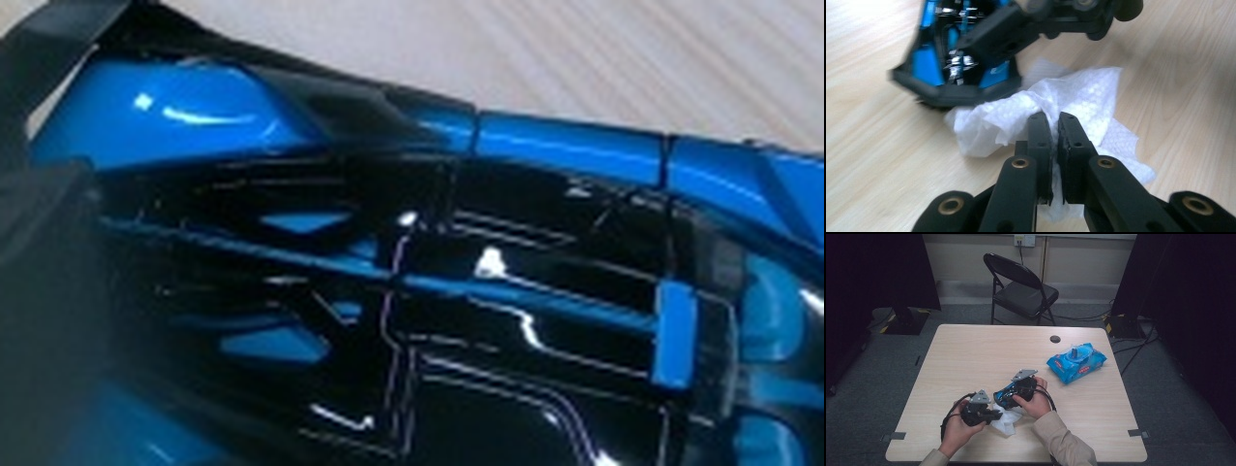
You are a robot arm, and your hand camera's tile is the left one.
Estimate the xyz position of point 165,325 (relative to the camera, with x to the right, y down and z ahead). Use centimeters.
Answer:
(-2.7, 1.0, 10.0)

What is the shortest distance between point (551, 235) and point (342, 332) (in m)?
0.025

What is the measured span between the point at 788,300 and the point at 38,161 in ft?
0.302

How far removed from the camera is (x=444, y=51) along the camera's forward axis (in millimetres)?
150

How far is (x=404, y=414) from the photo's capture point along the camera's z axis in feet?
0.302

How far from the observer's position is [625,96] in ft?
0.478

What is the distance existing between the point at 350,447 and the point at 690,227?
0.046 meters

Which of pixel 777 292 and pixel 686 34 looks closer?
pixel 777 292

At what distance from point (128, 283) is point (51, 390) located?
2.7 cm

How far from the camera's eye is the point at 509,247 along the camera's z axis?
9.6 cm

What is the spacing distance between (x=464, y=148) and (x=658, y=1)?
0.213 feet

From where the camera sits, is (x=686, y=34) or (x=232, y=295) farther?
(x=686, y=34)

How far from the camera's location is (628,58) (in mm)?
149

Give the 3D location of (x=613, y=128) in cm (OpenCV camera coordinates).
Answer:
(2.7, -1.4, 11.7)

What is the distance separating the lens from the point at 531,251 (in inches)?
3.79

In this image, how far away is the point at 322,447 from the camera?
3.68 inches

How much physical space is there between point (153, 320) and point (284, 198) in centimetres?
2.0

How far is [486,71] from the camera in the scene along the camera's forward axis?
0.488 feet

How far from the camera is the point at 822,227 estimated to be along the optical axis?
0.356 ft

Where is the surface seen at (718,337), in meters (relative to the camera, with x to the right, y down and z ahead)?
(0.033, 0.011, 0.097)

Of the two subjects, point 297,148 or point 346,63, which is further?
point 346,63
